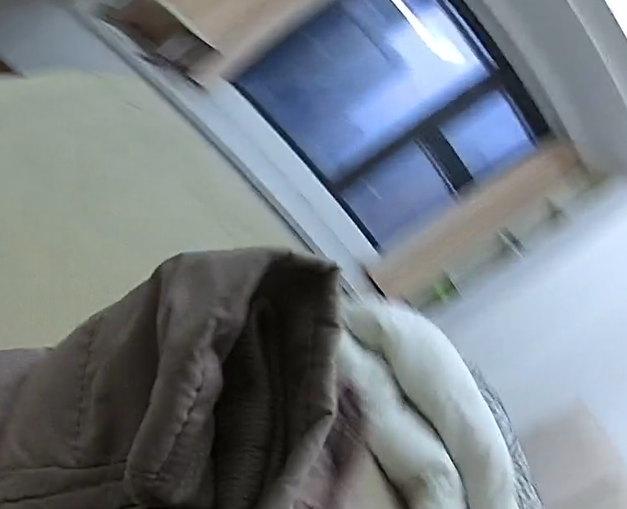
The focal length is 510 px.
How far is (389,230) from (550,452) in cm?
191.7

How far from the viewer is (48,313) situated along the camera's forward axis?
43.6cm

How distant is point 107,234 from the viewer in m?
0.646

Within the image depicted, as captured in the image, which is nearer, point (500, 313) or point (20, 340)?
point (20, 340)

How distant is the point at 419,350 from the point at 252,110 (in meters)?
2.283

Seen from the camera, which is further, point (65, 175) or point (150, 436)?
point (65, 175)

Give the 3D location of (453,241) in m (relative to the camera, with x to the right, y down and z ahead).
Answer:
(0.881, -0.114, 3.129)

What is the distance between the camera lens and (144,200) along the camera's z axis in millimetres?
839

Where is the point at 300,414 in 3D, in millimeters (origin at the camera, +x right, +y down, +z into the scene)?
(-2, 30, 91)

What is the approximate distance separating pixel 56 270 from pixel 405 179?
9.854ft

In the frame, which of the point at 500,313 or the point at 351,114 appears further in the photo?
the point at 351,114

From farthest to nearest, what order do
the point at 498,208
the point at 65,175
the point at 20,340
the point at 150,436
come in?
the point at 498,208
the point at 65,175
the point at 20,340
the point at 150,436

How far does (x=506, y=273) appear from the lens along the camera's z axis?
2.675 metres

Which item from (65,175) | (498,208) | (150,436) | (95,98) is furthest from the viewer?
(498,208)

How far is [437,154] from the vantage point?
3.274m

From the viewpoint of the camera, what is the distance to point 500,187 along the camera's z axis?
3080mm

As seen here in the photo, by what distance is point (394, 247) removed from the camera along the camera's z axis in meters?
3.229

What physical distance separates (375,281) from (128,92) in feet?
7.218

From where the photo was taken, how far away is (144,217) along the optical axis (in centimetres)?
78.9

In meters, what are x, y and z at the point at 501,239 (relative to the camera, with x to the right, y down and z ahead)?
(1.201, -0.153, 3.094)

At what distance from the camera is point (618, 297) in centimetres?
226.6

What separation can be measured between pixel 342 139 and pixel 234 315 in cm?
324.1

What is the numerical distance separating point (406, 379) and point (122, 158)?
2.451ft
